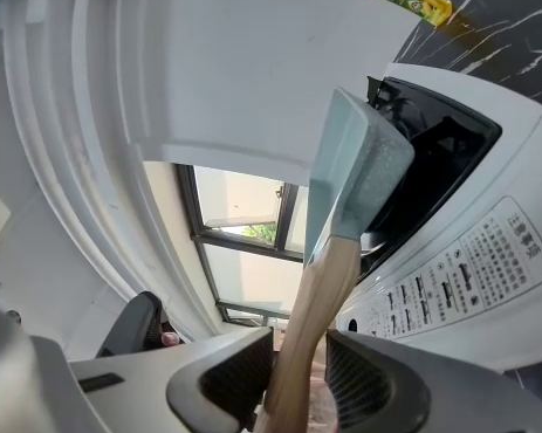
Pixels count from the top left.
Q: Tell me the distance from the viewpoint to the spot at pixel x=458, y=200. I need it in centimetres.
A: 6.3 cm.
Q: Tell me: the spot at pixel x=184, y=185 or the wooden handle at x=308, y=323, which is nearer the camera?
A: The wooden handle at x=308, y=323.
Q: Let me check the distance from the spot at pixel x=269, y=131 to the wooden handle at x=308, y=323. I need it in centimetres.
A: 91.2 cm.
